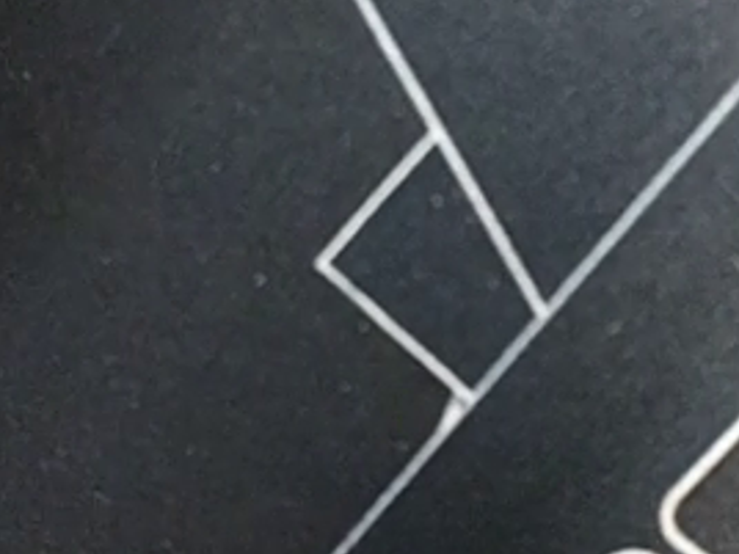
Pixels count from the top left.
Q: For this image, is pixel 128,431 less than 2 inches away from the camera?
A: No.
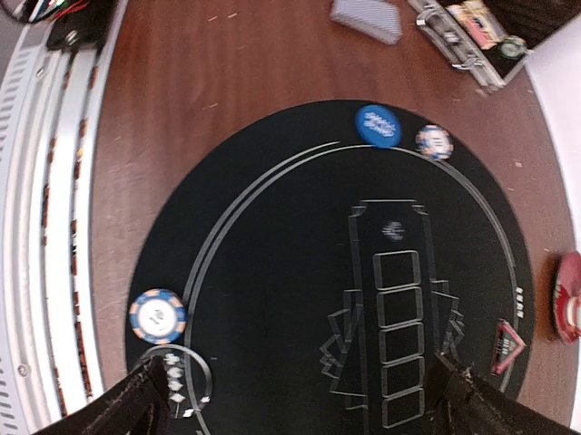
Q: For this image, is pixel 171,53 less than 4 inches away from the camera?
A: No.
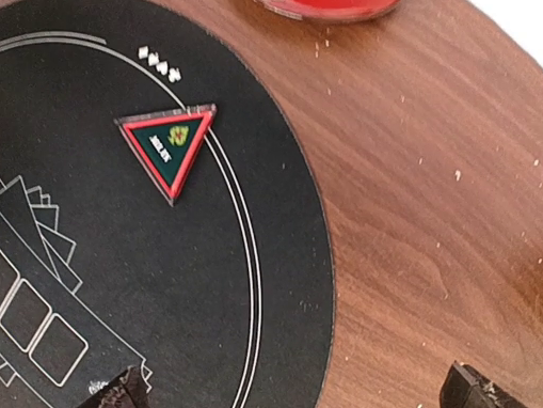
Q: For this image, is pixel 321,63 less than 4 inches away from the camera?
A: No.
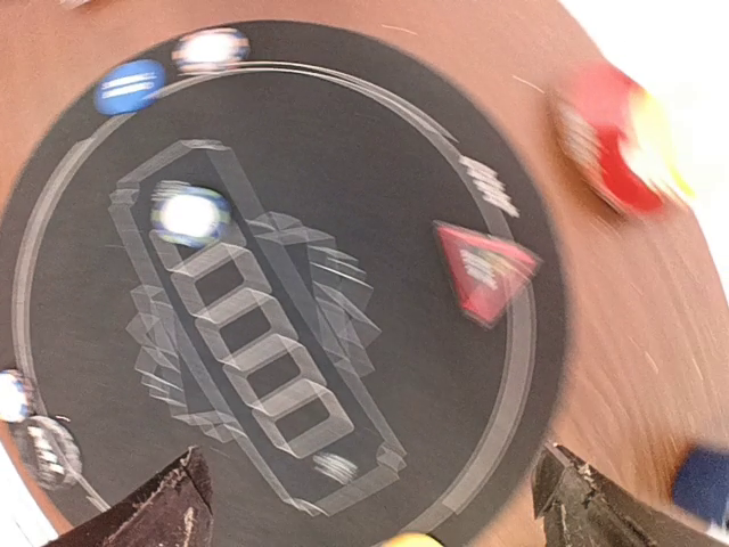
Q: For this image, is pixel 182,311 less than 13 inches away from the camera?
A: Yes.
